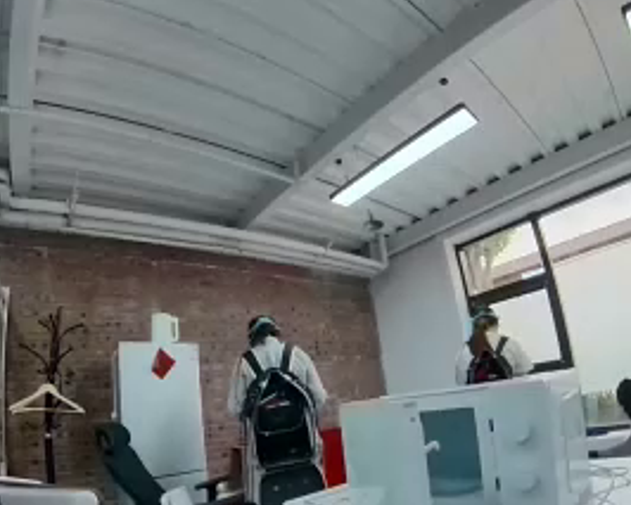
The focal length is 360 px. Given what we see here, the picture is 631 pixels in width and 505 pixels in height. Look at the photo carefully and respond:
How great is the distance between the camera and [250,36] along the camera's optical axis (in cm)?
180.8

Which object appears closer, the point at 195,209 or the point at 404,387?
the point at 195,209

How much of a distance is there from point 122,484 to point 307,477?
0.93m

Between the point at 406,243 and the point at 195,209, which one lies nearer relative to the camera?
the point at 195,209

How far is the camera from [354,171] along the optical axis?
9.920ft

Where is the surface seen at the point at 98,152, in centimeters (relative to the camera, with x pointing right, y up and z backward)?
(-147.9, 74.7, -228.6)

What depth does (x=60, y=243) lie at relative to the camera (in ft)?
7.91

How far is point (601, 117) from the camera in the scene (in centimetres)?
252.2

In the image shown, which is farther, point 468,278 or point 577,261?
point 468,278

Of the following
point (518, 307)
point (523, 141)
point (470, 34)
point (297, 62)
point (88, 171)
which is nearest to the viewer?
point (470, 34)

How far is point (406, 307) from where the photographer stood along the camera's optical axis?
399.0 centimetres

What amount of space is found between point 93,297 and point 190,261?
2.940ft

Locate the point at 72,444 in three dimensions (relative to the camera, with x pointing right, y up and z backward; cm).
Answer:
(-165.5, -122.6, -187.5)

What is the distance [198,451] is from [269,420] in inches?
36.55

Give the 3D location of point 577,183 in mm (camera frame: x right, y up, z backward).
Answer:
(2318, 703, -2891)

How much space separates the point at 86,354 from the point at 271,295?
177.1 centimetres

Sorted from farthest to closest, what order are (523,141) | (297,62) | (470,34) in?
(523,141) → (297,62) → (470,34)

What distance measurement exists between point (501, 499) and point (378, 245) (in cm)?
381.9

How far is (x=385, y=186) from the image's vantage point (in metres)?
3.27

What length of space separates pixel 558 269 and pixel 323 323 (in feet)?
7.81

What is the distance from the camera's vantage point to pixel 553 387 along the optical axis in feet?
1.51

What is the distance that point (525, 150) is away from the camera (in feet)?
9.63

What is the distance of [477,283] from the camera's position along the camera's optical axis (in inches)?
142.81
